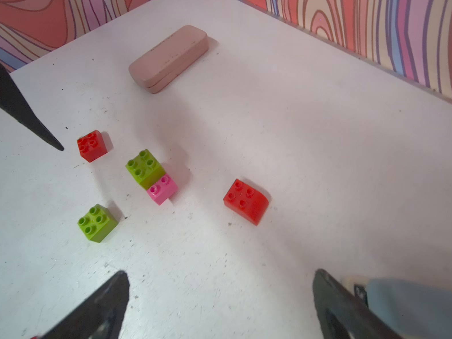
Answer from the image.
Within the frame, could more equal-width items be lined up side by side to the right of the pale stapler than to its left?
no
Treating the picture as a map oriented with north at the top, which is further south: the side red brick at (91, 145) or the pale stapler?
the pale stapler
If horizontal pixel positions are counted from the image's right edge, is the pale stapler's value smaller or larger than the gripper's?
smaller
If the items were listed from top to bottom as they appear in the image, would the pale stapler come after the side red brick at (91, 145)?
yes
